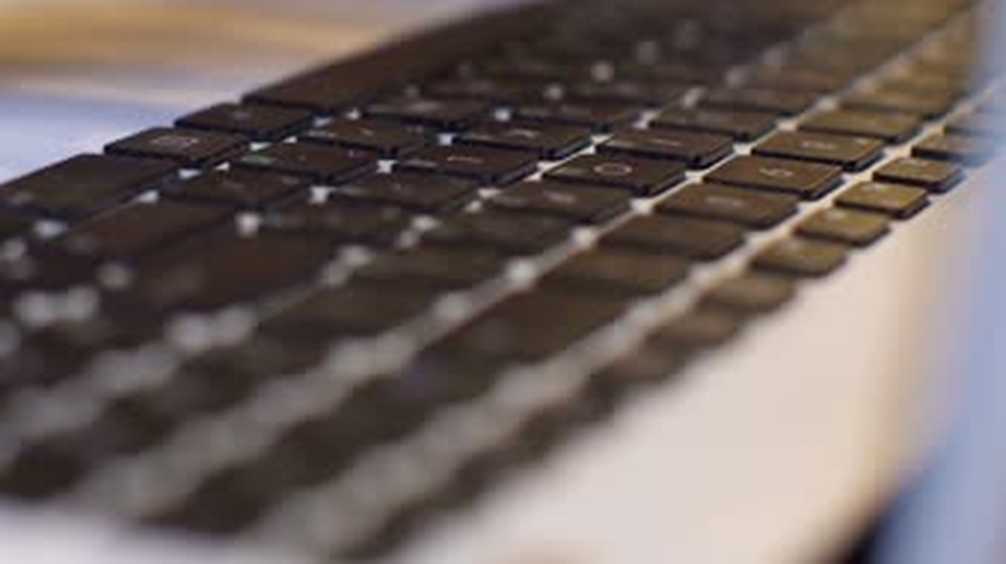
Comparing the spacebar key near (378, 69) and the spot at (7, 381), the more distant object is the spacebar key near (378, 69).
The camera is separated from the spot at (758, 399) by 14 in.
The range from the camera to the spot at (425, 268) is 15 in.
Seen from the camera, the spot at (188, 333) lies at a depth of 14 in.
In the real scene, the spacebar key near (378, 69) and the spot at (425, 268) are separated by 5 in, point to point.
